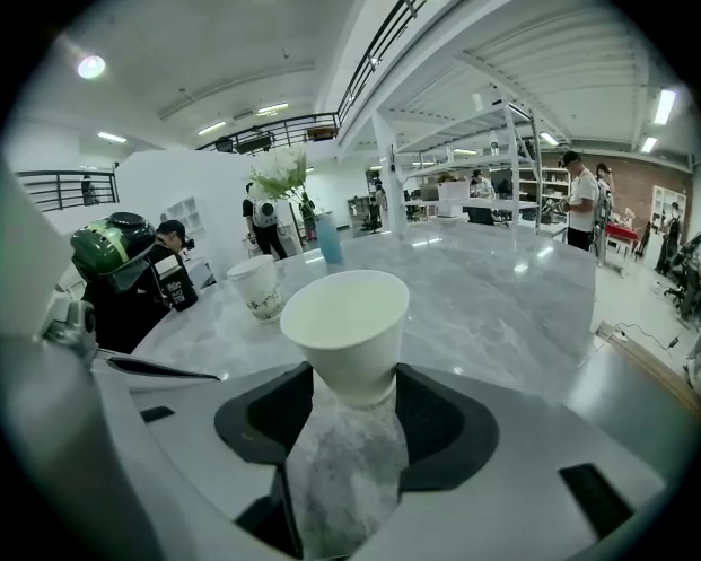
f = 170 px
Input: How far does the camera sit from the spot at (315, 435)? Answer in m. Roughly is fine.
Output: Estimated at 0.10 metres.
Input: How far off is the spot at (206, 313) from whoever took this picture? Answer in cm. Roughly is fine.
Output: 34 centimetres or so.
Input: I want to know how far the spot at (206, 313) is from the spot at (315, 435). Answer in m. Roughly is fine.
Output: Around 0.40 metres.
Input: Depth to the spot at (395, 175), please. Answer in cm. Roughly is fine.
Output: Roughly 255 centimetres.
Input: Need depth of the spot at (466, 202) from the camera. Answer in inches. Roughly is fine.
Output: The camera is 59 inches from the spot at (466, 202).
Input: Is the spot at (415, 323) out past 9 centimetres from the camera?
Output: Yes
